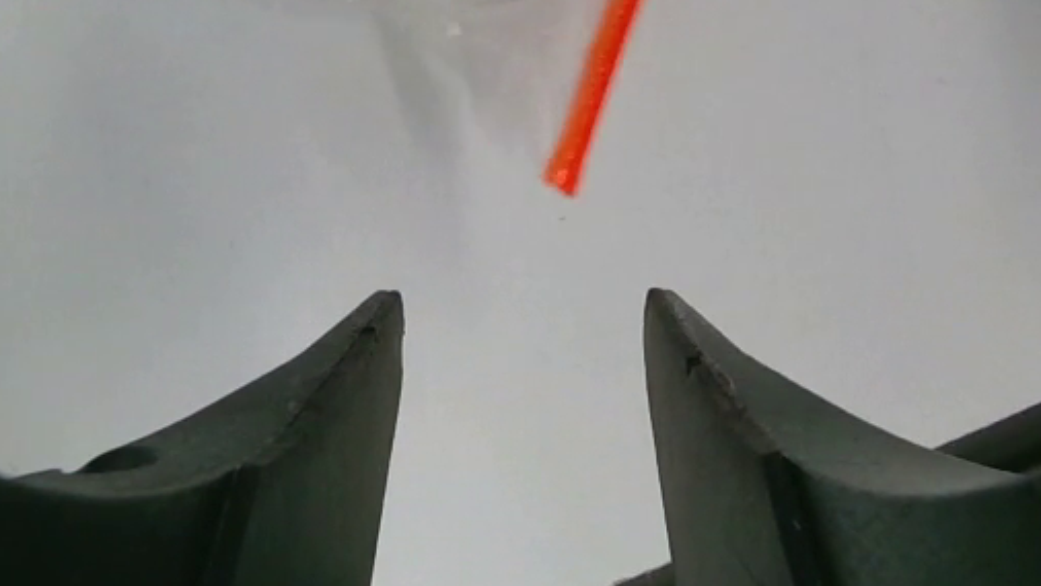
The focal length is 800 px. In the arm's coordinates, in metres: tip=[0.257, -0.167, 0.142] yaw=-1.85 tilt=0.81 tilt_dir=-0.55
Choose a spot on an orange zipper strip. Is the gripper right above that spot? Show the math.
Orange zipper strip: pixel (562, 175)
Going straight down, the gripper lands at: (423, 216)
Gap right in the image ≈ 0.048 m
Gap up in the image ≈ 0.012 m
Image right, in the arm's axes = (cos(yaw), sin(yaw)) = (cos(-1.85), sin(-1.85)) = (-0.276, -0.961)
Image up, in the arm's axes = (-sin(yaw), cos(yaw)) = (0.961, -0.276)
Move = gap right × image right + gap up × image up = 0.048 × (-0.276, -0.961) + 0.012 × (0.961, -0.276) = (-0.002, -0.049) m
New position = tip + move = (0.257, -0.167) + (-0.002, -0.049) = (0.255, -0.216) m
Length of the move = √((-0.002)² + (-0.049)²) = 0.049 m
Lined up (within 0.02 m)? 0.049 ≥ 0.02, so no
